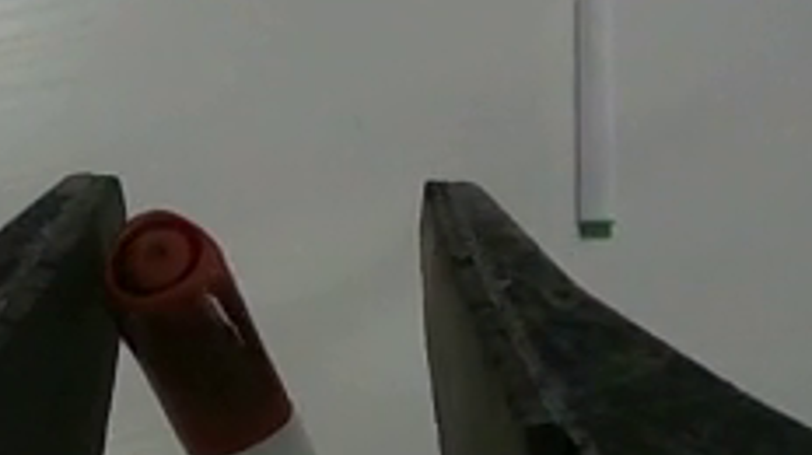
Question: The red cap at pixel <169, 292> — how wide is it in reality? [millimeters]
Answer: 12 millimeters

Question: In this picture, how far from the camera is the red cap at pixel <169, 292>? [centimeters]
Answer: 13.4 centimeters

